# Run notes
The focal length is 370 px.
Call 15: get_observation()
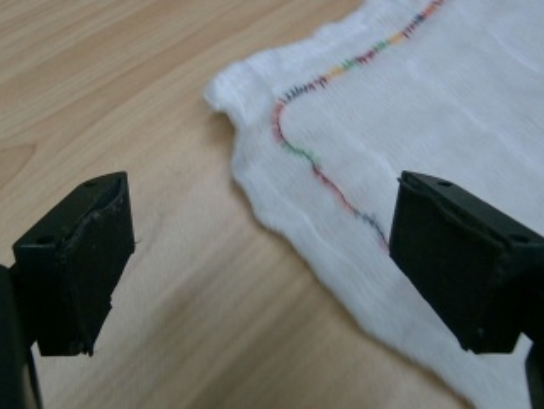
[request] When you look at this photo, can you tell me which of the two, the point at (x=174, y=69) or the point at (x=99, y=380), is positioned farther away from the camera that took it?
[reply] the point at (x=174, y=69)
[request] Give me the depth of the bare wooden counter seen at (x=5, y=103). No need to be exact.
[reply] roughly 15 centimeters
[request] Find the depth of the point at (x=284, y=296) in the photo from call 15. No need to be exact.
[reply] roughly 13 centimeters
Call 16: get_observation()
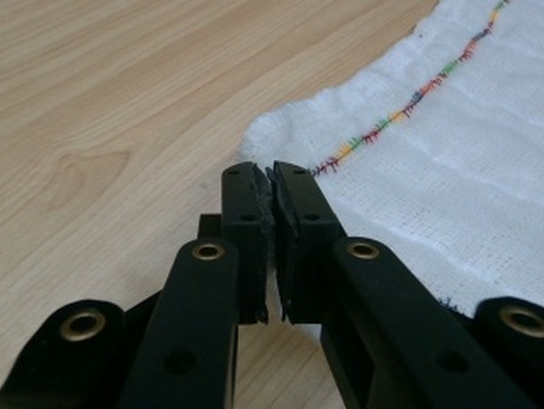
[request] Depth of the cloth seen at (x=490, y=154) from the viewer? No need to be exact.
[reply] roughly 17 centimeters
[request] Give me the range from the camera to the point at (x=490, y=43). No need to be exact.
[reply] roughly 21 centimeters
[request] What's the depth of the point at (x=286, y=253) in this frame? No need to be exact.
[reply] roughly 9 centimeters
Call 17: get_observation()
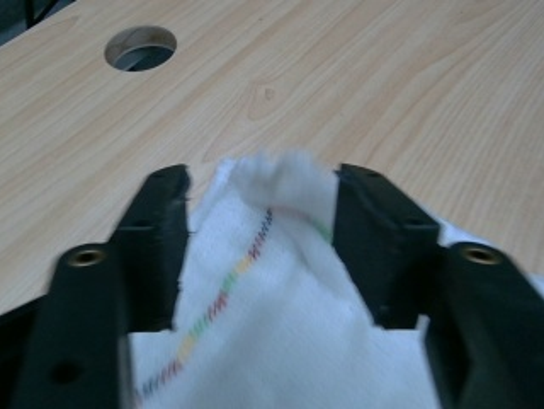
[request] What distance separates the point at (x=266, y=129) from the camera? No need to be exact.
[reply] roughly 21 centimeters
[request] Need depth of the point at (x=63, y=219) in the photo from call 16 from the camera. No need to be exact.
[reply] roughly 13 centimeters
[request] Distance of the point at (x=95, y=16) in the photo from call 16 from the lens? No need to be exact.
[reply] roughly 19 centimeters
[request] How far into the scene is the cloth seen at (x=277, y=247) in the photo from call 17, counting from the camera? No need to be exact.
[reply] roughly 17 centimeters
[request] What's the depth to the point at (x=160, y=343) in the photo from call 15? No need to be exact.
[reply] roughly 11 centimeters
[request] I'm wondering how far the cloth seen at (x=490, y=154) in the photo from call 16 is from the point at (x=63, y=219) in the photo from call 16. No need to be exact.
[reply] roughly 18 centimeters
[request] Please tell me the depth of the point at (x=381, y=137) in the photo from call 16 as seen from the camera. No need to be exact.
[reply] roughly 17 centimeters
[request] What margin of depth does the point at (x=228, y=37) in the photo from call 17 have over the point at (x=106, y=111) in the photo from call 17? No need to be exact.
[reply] roughly 4 centimeters
